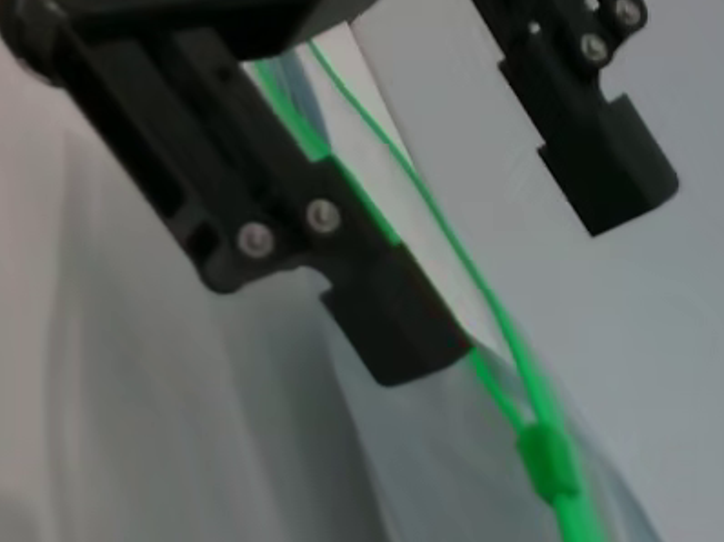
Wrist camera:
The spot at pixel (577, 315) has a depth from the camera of 0.49 metres.
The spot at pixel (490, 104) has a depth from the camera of 0.53 metres.
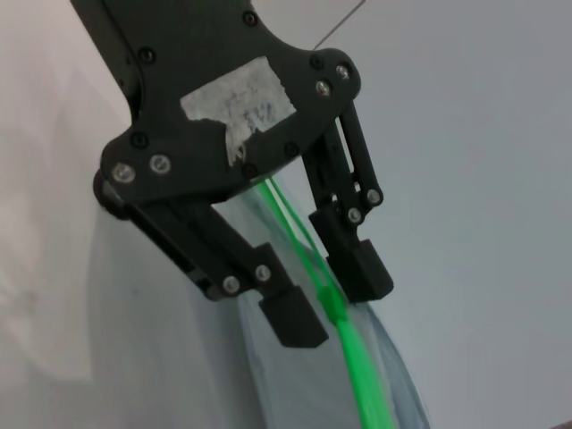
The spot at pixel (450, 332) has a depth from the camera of 0.43 metres.
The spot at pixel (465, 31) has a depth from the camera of 0.46 metres.
